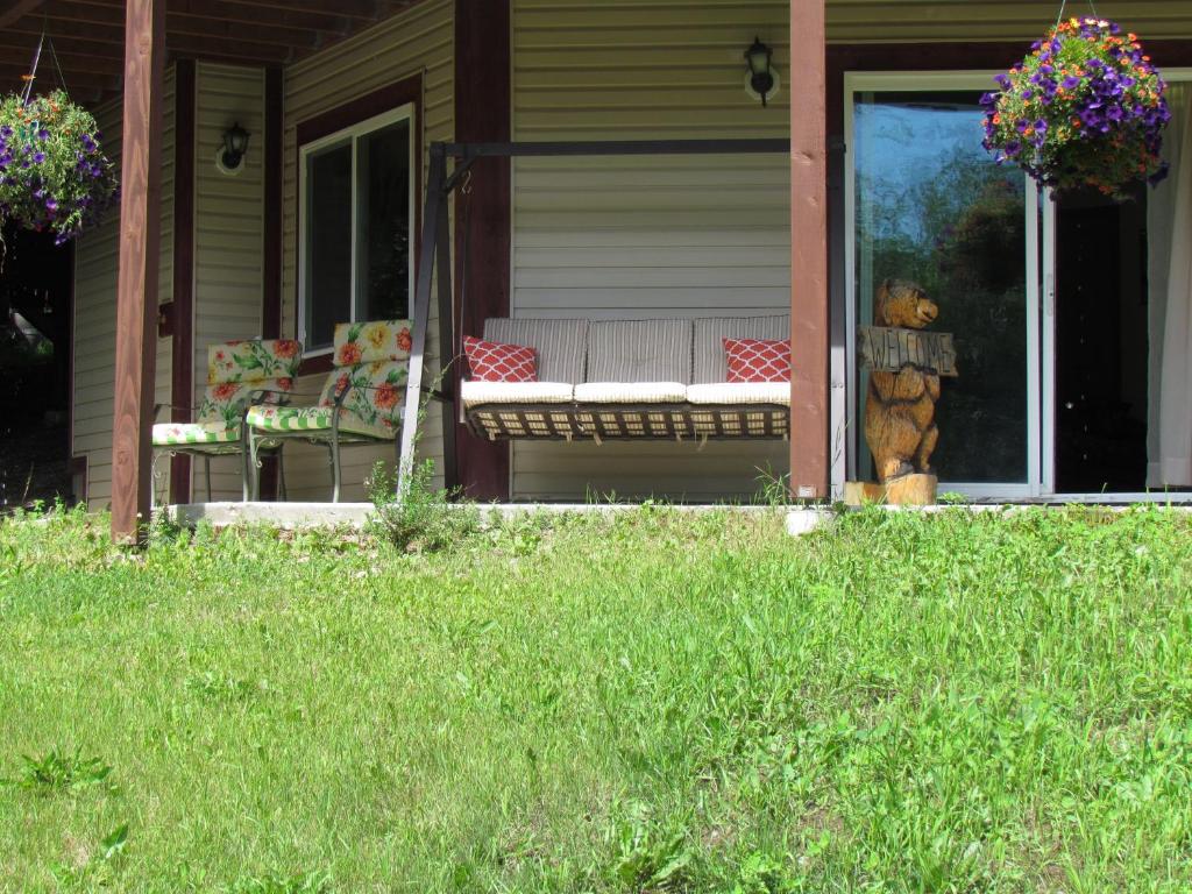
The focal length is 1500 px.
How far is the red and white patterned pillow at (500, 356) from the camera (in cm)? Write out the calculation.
Endpoints: (464, 357), (538, 365)
True span ≈ 36.5 cm
Apparent span = √((538 − 464)² + (365 − 357)²) = 74 px
Distance from the camera = focal length × true span / apparent span = 1500 × 36.5 / 74 = 739.9 cm
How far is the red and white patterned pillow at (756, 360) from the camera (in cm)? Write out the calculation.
Endpoints: (725, 360), (790, 360)
True span ≈ 32.2 cm
Apparent span = 790 − 725 = 65 px
Distance from the camera = focal length × true span / apparent span = 1500 × 32.2 / 65 = 743.1 cm
